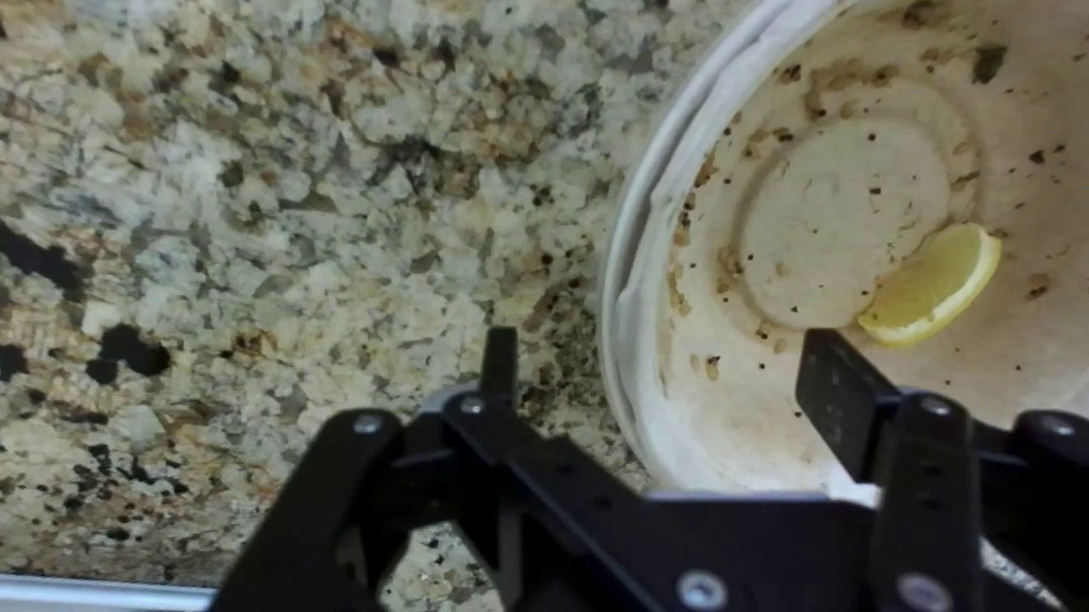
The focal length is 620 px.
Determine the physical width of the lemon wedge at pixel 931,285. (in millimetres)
About 26 millimetres
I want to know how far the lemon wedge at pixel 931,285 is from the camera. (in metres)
About 0.232 metres
